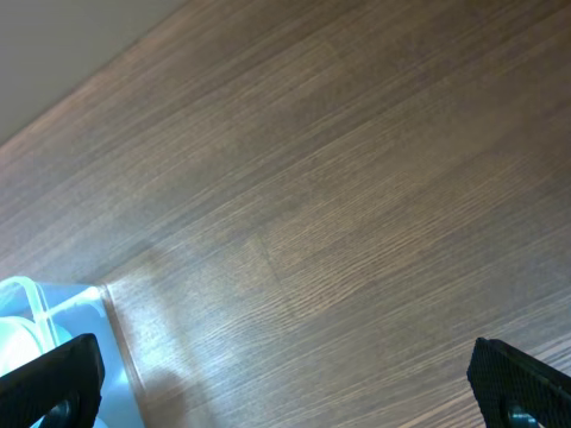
Between point [79, 94] and point [231, 209], the greater distance from the camera belongs to point [79, 94].
Seen from the camera, point [325, 208] lies at a depth of 38.4 cm.
The camera is separated from point [288, 121] by 40.7 cm.
The distance from the camera to point [110, 132] comes out to 46.4 cm.
Of the two, point [372, 276] and point [35, 169], the farther is point [35, 169].
